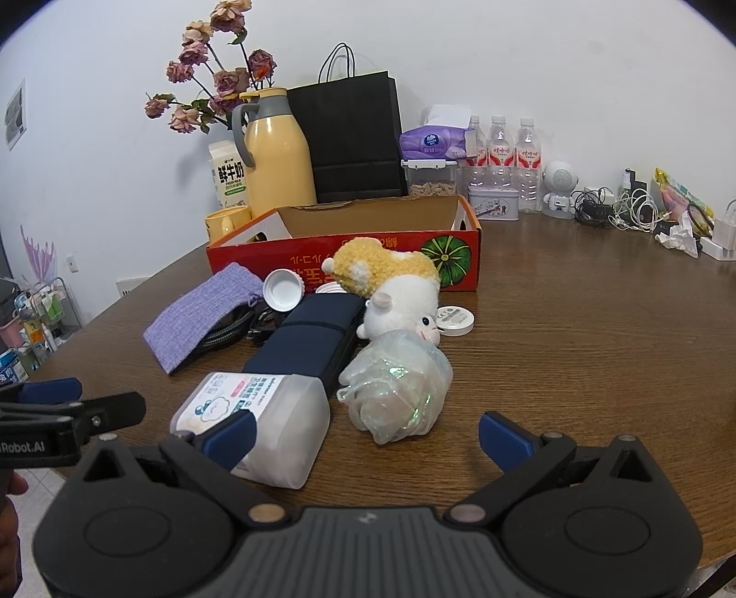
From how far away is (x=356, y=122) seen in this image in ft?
2.03

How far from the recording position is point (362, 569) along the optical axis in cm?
4.2

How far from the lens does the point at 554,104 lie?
57.2 centimetres

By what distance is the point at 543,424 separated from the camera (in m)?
0.20

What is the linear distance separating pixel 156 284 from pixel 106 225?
909 millimetres

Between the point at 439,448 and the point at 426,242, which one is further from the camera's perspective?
the point at 426,242

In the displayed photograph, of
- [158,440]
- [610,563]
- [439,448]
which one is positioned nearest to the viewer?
[610,563]

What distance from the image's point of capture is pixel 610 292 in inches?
13.35

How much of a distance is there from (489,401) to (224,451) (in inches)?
7.02

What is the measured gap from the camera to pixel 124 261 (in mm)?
1104

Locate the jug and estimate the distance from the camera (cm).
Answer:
[276,161], 56.6 cm

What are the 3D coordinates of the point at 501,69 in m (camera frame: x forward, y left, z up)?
(0.562, -0.300, 0.597)

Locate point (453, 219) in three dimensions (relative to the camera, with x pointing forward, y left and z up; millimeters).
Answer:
(534, -140, 187)

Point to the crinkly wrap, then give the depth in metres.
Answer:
(398, 393), 0.170 metres

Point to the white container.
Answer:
(263, 427)

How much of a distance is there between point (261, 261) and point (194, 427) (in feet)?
0.84

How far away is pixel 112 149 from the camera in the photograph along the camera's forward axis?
85.4cm

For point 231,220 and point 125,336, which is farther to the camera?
point 231,220

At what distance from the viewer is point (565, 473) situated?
0.08 meters

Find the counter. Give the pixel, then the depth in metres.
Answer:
(575,350), 0.257 metres

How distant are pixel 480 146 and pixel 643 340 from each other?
56.4 cm
